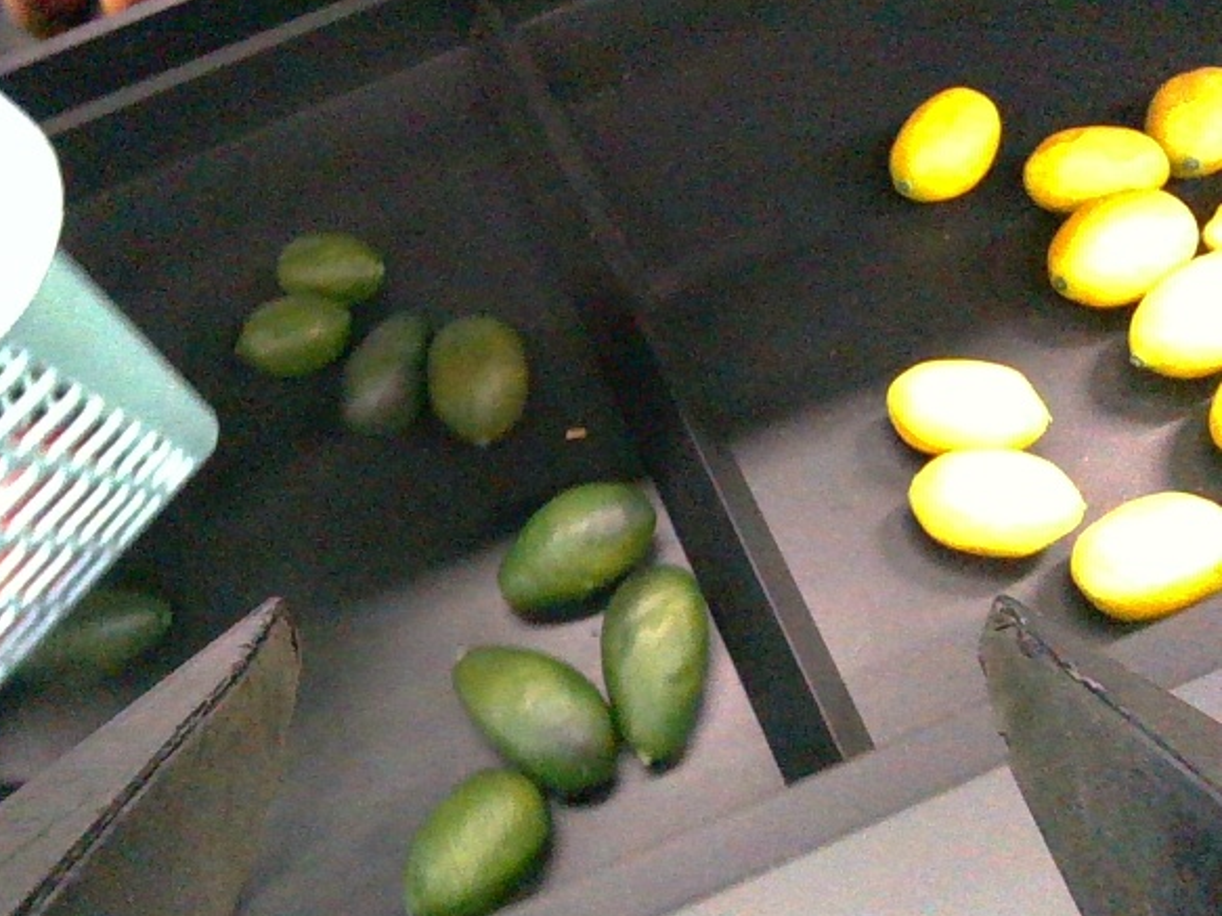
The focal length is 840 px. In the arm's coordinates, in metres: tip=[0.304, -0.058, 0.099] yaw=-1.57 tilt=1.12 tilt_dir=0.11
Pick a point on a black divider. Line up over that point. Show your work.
Black divider: pixel (699, 510)
Where the gripper would land: (717, 872)
Gap right in the picture ≈ 0.004 m
Gap up in the picture ≈ 0.194 m
Picture right, in the arm's axes = (cos(yaw), sin(yaw)) = (cos(-1.57), sin(-1.57)) = (0.001, -1.000)
Picture up, in the arm's axes = (-sin(yaw), cos(yaw)) = (1.000, 0.001)
Move = gap right * picture right + gap up * picture up = 0.004 * (0.001, -1.000) + 0.194 * (1.000, 0.001) = (0.194, -0.004) m
Target = tip + move = (0.304, -0.058) + (0.194, -0.004) = (0.498, -0.062) m
Length of the move = sqrt(0.194^2 + (-0.004)^2) = 0.194 m
Lined up to begin with (within 0.02 m)? 0.194 >= 0.02, so no
